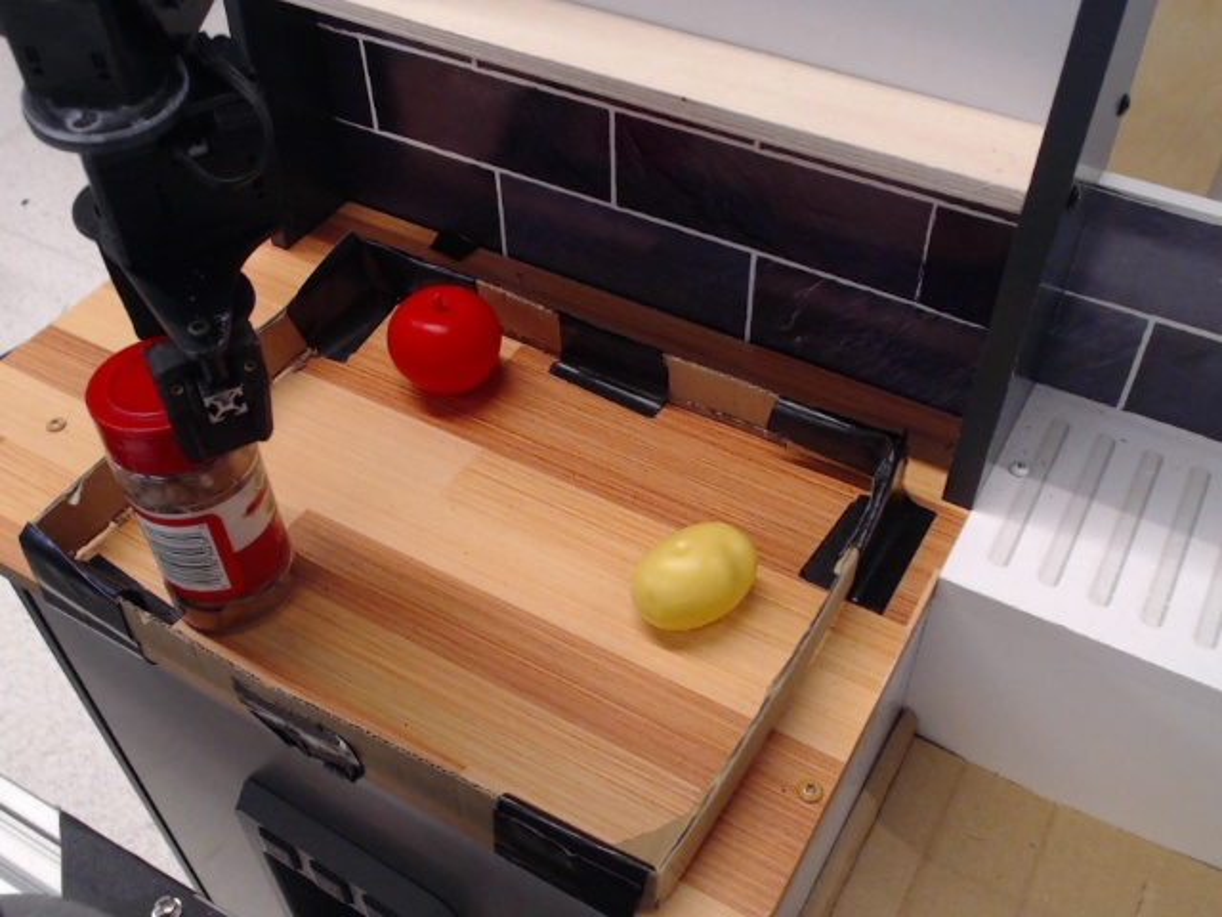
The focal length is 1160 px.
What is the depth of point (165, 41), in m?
0.277
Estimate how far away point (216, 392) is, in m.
0.316
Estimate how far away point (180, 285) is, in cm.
31.2
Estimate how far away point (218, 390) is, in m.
0.316
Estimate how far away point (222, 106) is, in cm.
29.5
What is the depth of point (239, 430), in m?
0.356
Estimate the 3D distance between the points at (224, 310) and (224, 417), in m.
0.051
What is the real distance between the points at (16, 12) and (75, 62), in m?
0.015
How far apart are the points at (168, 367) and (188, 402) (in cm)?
1.4
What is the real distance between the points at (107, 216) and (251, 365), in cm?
5.3
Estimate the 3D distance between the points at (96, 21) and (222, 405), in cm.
10.2
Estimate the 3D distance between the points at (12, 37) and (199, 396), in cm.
10.0
